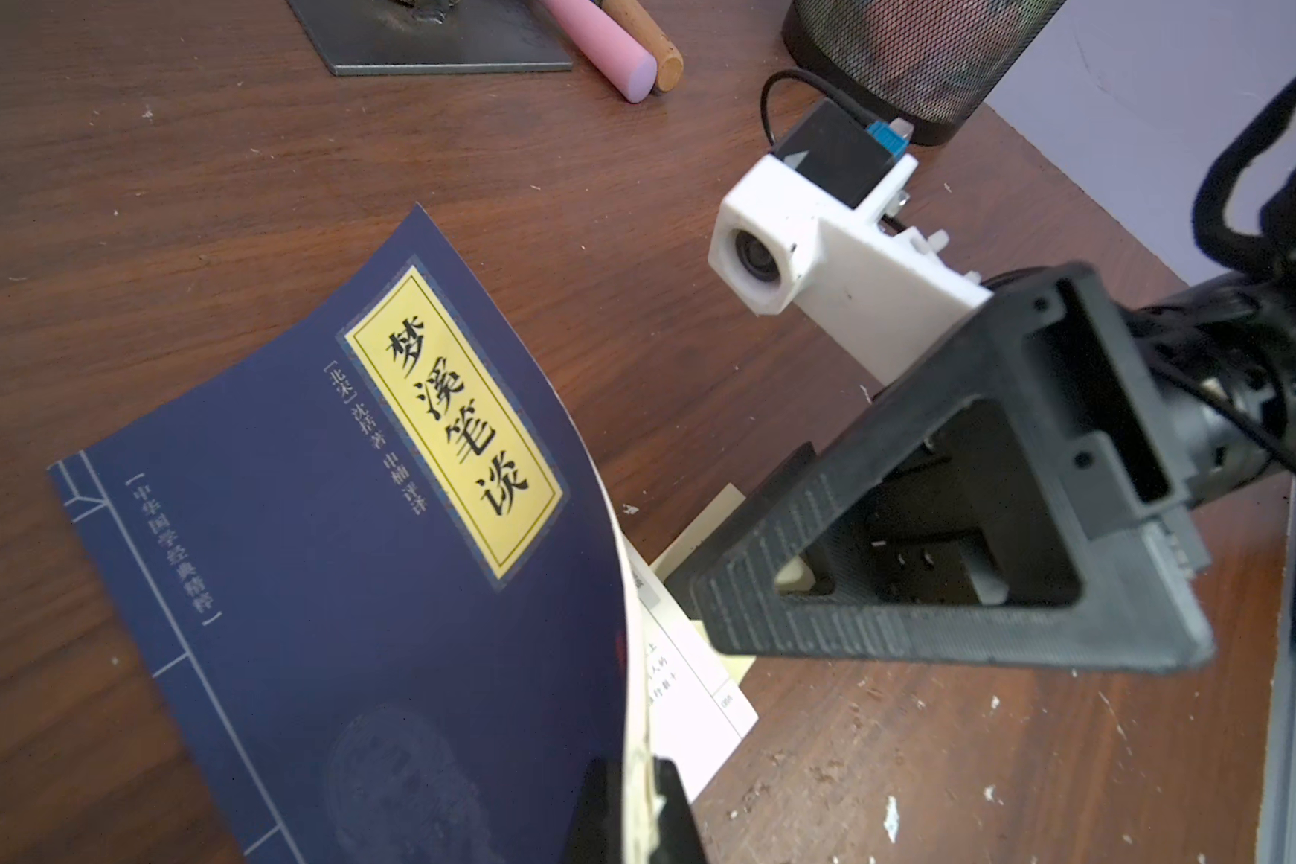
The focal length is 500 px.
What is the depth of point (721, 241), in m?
0.151
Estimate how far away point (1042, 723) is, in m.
0.212
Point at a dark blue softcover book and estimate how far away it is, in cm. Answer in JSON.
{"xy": [347, 522], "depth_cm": 14.6}
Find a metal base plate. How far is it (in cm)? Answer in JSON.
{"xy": [371, 35], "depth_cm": 26.3}
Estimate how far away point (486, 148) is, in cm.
25.7
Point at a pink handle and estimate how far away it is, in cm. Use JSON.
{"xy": [619, 57], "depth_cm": 30.4}
